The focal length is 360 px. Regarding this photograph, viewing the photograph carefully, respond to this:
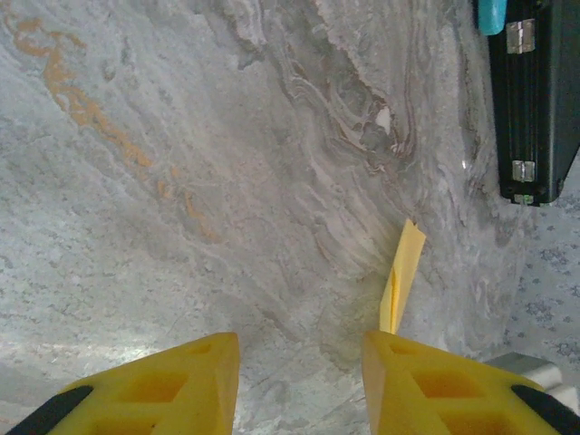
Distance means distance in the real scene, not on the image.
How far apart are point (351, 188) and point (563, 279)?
2.228 ft

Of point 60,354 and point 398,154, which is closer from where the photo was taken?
point 60,354

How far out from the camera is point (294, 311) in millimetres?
240

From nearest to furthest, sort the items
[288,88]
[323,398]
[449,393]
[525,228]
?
[449,393] < [288,88] < [323,398] < [525,228]

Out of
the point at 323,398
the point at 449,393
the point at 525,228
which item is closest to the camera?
the point at 449,393

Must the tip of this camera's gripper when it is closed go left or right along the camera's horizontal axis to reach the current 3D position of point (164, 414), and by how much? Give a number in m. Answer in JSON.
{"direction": "left", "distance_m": 0.022}

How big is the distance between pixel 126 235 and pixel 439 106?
296 mm

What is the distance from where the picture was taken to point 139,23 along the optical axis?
0.142 metres

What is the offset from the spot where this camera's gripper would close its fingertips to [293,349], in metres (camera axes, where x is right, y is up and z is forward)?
(-0.002, -0.056, 0.152)

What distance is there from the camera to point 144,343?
0.552 ft

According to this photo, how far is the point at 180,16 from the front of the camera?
0.501 feet

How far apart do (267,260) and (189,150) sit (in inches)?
3.19

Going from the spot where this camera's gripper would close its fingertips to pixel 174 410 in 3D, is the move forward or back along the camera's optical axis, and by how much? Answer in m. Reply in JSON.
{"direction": "back", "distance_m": 0.035}

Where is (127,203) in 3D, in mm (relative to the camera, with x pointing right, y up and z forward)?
(-71, 6, 151)

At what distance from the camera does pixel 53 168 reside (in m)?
0.131

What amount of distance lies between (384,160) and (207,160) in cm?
15.8

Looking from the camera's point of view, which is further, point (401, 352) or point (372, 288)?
point (372, 288)

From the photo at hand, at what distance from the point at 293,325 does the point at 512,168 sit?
38.5cm

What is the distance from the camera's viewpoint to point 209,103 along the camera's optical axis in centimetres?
17.0

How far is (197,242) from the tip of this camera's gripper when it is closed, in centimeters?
10.2

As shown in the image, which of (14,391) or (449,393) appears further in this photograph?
(14,391)

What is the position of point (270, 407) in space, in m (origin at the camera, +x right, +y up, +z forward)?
(-0.016, -0.129, 0.240)

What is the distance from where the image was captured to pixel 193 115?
16.5 cm

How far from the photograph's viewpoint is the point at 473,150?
40.7 centimetres

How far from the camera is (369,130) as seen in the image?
26.2cm

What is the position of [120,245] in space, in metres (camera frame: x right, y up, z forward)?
(-0.075, -0.012, 0.153)

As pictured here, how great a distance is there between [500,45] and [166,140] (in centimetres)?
38.3
